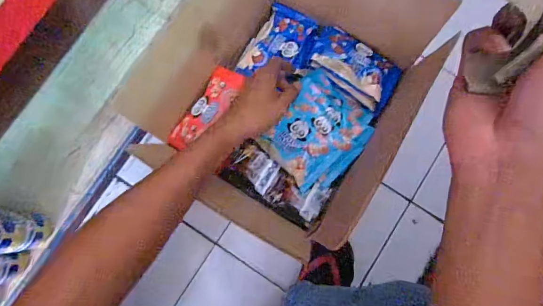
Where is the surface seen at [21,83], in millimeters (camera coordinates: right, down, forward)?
(-501, -139, 720)

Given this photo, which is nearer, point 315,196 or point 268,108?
point 268,108

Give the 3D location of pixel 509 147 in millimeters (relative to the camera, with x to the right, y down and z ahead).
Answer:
(138, -3, 209)

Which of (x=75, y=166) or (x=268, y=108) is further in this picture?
(x=75, y=166)

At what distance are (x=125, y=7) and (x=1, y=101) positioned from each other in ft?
1.019

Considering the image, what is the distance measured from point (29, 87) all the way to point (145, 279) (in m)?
0.459

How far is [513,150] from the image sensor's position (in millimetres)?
208

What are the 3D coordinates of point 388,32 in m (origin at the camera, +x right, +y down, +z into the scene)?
(0.188, -0.193, 0.576)

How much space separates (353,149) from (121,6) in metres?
0.584

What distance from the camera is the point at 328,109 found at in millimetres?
609

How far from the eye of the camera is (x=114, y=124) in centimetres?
72.7

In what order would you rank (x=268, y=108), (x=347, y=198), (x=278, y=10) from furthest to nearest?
(x=278, y=10), (x=347, y=198), (x=268, y=108)

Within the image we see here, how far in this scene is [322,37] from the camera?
0.613 m

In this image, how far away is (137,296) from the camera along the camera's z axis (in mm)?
718

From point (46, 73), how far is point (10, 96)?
8.1 centimetres

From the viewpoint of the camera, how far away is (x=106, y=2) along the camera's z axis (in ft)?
2.570

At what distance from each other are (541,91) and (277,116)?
0.297 metres

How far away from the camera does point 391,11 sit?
1.824ft

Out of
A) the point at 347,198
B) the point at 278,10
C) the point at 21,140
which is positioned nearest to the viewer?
the point at 347,198

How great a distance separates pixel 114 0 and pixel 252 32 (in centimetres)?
36.3

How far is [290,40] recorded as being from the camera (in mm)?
633

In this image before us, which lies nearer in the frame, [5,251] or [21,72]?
[5,251]

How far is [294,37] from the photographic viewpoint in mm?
632
